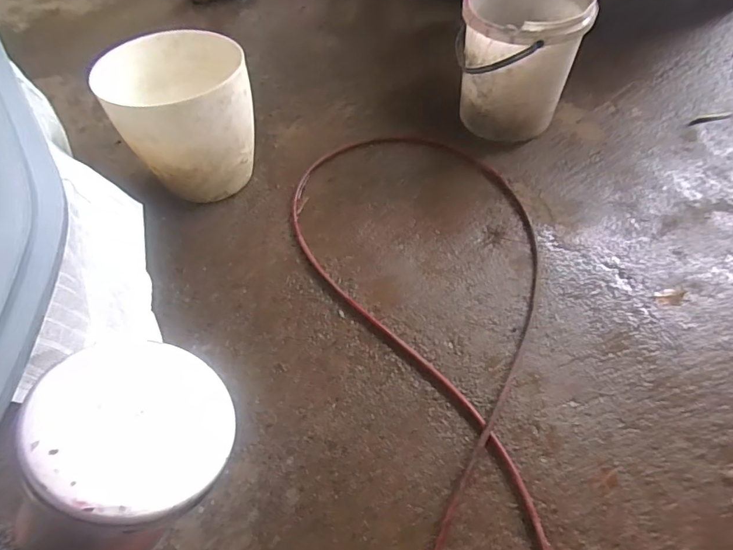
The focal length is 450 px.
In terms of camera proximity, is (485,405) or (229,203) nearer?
(485,405)

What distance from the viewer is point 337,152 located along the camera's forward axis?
4.113ft

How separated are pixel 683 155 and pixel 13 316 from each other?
4.573 feet

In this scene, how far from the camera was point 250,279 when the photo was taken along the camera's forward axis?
1025mm

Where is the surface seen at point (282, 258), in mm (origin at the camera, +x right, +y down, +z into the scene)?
(-193, -36, 1053)

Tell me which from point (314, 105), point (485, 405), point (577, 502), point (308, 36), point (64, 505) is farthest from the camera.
point (308, 36)

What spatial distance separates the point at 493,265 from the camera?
3.268 ft

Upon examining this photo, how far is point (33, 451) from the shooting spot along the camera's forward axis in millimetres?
157

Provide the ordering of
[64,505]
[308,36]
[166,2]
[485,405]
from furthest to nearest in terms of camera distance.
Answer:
[166,2]
[308,36]
[485,405]
[64,505]

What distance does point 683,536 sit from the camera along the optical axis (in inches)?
26.43

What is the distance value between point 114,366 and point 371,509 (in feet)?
2.121

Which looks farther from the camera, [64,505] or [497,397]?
[497,397]

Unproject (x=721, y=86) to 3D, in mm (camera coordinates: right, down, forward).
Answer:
(1031, -545, 1308)

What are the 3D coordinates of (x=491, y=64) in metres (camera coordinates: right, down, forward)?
(0.297, -0.497, 1.084)

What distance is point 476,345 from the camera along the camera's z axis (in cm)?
88.3

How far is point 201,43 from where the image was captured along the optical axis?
1.124m

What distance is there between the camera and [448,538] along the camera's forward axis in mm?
683

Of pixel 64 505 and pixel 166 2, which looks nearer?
pixel 64 505

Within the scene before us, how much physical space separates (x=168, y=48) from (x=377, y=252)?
26.49 inches

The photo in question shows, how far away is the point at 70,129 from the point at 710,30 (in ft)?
6.755

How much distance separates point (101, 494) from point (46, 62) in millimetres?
1803

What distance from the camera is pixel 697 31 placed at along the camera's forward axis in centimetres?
149.9

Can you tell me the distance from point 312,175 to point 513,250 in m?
0.554
